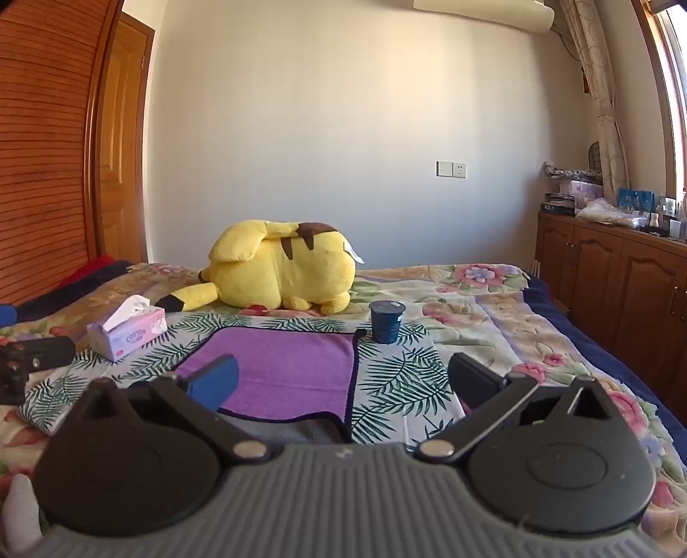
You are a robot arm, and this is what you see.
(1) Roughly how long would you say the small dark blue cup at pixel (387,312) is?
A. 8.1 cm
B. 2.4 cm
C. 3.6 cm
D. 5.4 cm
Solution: A.
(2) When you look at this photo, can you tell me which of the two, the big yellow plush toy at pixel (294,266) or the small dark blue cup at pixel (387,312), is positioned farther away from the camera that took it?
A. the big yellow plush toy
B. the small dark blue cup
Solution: A.
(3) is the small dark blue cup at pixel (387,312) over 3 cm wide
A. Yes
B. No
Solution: A.
